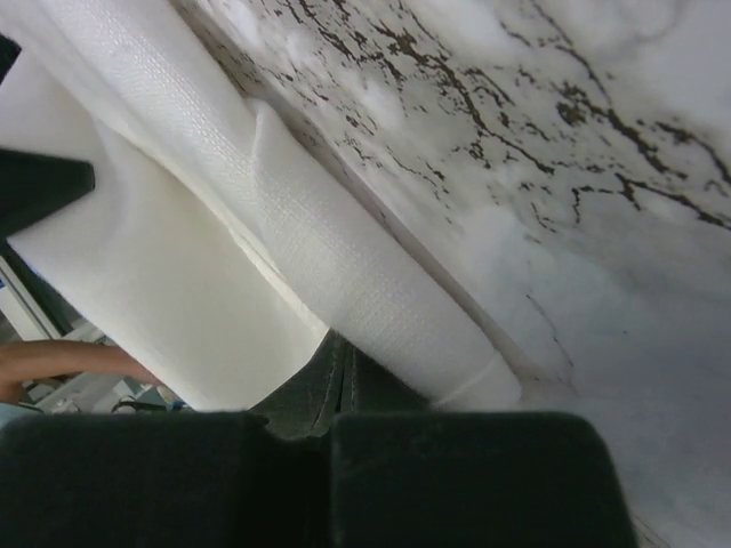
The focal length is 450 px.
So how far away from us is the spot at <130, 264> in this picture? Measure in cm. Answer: 16.8
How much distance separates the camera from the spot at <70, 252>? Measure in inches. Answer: 6.5
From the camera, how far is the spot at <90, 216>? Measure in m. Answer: 0.169
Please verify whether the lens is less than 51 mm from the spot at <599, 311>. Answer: No.
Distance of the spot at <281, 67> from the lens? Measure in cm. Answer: 9.4
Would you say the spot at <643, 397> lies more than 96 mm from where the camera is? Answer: No.
